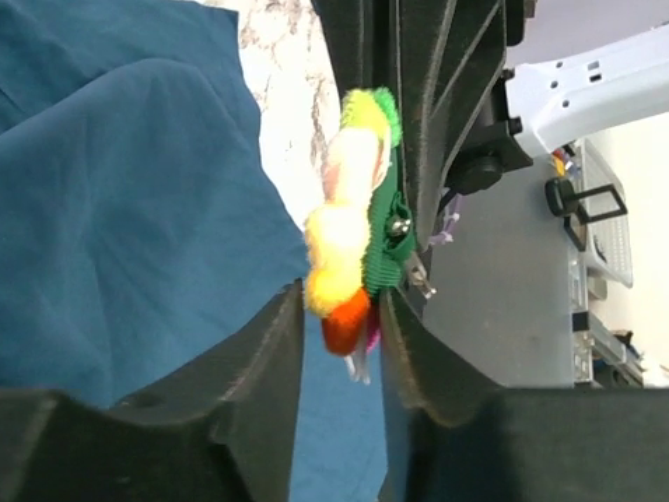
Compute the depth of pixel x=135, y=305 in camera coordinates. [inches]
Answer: ~12.7in
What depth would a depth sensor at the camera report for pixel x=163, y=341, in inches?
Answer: ~13.0in
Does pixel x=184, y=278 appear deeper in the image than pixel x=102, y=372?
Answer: Yes
